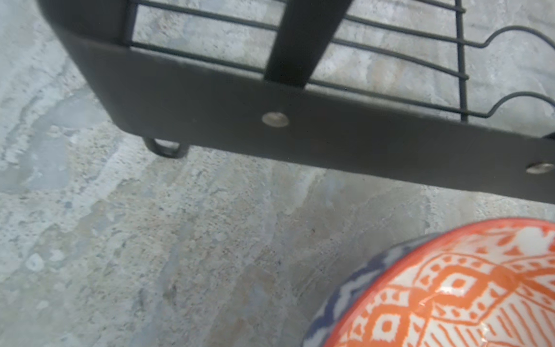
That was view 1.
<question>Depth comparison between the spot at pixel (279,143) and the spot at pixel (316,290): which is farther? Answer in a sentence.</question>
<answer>Of the spot at pixel (279,143) and the spot at pixel (316,290), the more distant from the viewpoint is the spot at pixel (316,290).</answer>
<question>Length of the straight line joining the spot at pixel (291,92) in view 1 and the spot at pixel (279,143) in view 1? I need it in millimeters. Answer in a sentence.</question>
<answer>Measured in 3D, the distance from the spot at pixel (291,92) in view 1 to the spot at pixel (279,143) in view 1 is 31 millimeters.</answer>
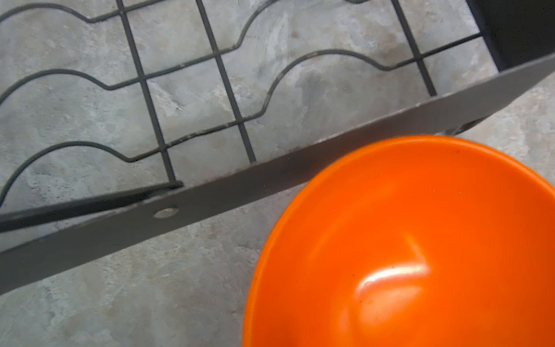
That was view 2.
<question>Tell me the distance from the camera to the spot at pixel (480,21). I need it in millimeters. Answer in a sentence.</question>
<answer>From where the picture was taken, the spot at pixel (480,21) is about 156 millimeters away.</answer>
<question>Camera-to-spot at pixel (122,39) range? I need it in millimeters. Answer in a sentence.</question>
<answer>From the look of it, the spot at pixel (122,39) is 185 millimeters from the camera.</answer>
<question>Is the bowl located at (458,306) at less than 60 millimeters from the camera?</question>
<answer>no</answer>
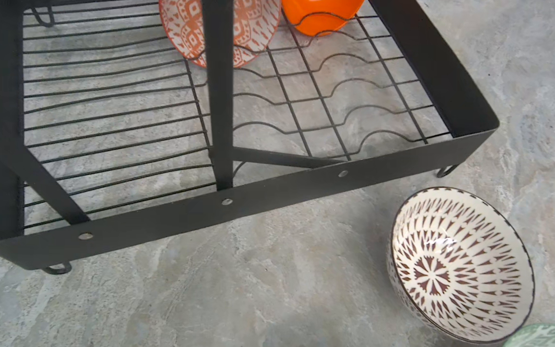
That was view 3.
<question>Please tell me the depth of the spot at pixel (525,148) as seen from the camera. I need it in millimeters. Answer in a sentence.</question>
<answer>Along the camera's viewing axis, the spot at pixel (525,148) is 380 millimeters out.</answer>
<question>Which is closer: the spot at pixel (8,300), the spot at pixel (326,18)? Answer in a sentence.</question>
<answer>For the spot at pixel (8,300) versus the spot at pixel (326,18), closer to the camera is the spot at pixel (8,300).</answer>
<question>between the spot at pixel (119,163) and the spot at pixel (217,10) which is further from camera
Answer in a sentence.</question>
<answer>Out of the spot at pixel (119,163) and the spot at pixel (217,10), the one further from the camera is the spot at pixel (119,163).</answer>
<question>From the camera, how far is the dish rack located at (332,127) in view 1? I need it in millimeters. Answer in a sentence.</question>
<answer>The depth at the dish rack located at (332,127) in view 1 is 99 millimeters.</answer>
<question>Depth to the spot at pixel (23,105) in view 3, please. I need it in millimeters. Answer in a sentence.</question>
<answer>Measured from the camera, the spot at pixel (23,105) in view 3 is 301 millimeters away.</answer>
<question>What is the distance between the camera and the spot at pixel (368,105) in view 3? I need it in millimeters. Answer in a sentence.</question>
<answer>Along the camera's viewing axis, the spot at pixel (368,105) in view 3 is 367 millimeters out.</answer>
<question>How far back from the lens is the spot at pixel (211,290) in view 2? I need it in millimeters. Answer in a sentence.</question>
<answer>The image puts the spot at pixel (211,290) in view 2 at a depth of 161 millimeters.</answer>
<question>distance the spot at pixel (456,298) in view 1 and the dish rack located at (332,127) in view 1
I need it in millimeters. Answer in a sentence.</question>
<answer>The segment joining the spot at pixel (456,298) in view 1 and the dish rack located at (332,127) in view 1 has a length of 80 millimeters.</answer>
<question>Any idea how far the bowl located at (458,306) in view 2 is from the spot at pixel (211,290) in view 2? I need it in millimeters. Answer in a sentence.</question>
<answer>From the bowl located at (458,306) in view 2 to the spot at pixel (211,290) in view 2 it is 111 millimeters.</answer>
